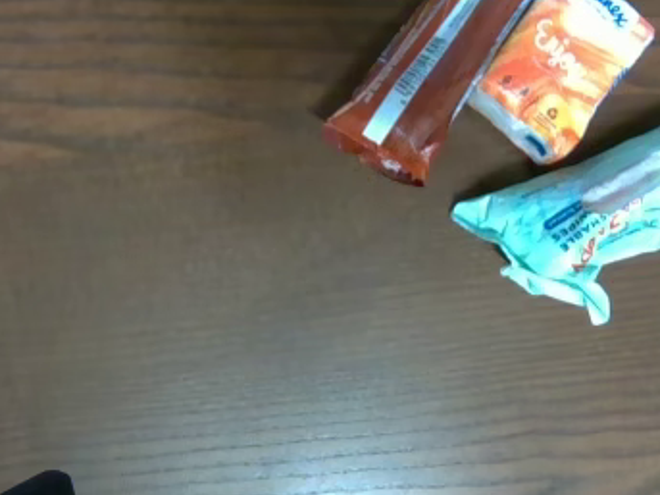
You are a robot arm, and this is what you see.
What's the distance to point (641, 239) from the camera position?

26.5 cm

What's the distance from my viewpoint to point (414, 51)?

27.0 cm

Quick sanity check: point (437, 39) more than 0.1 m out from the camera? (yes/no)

yes

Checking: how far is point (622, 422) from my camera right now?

29.3 cm

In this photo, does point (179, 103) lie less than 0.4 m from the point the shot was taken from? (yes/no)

yes

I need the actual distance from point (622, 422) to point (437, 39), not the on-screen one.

20.1 cm

